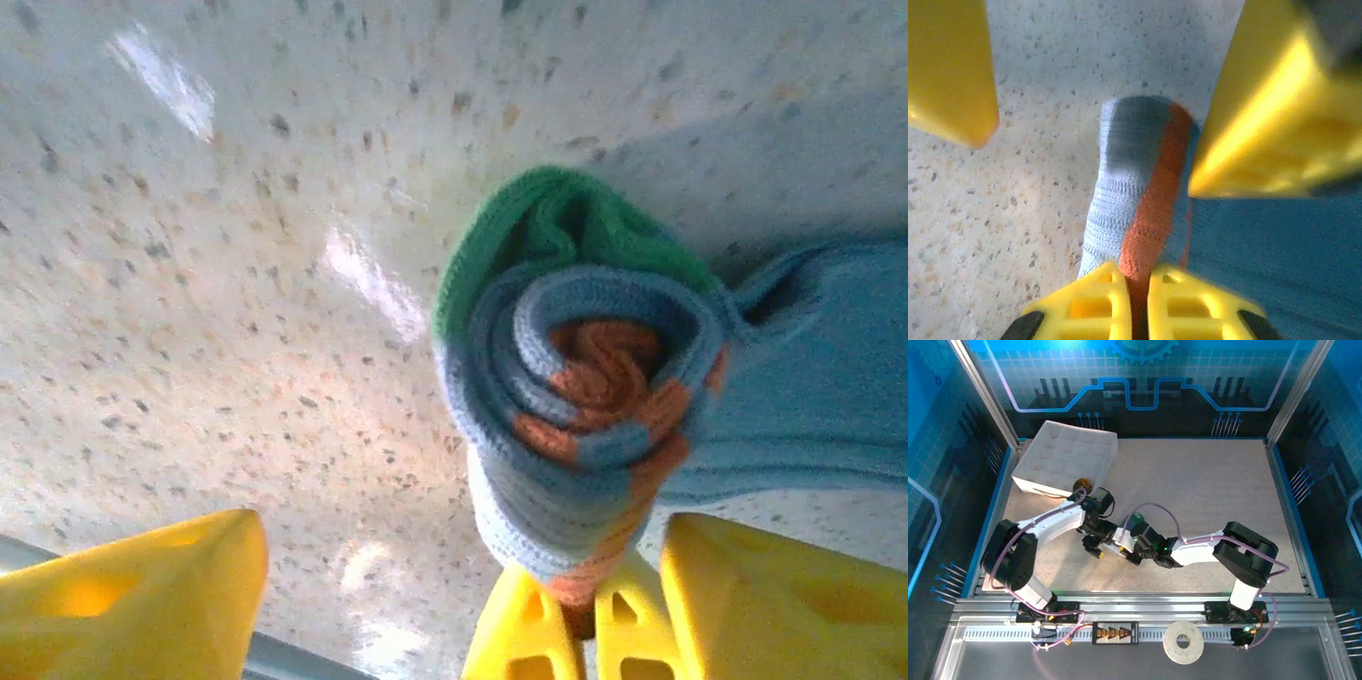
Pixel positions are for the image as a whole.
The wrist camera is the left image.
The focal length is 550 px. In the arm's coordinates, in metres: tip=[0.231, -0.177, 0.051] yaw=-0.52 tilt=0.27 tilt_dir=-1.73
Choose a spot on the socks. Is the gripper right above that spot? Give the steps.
Socks: at (582, 384)
Going straight down, the gripper lands at: (443, 365)
Error right in the picture ≈ 0.017 m
Error up in the picture ≈ 0.031 m (measured parallel to the ground, though from here the point appears below the landing spot)
Picture right, in the arm's axes = (cos(yaw), sin(yaw)) = (cos(-0.52), sin(-0.52)) = (0.868, -0.497)
Picture up, in the arm's axes = (-sin(yaw), cos(yaw)) = (0.497, 0.868)
Move = error right × picture right + error up × picture up = 0.017 × (0.868, -0.497) + 0.031 × (0.497, 0.868) = (0.030, 0.018) m
New position = tip + move = (0.231, -0.177) + (0.030, 0.018) = (0.261, -0.159) m
Distance to move = √(0.030² + 0.018²) = 0.035 m
Lined up (within 0.02 m)? 0.035 ≥ 0.02, so no
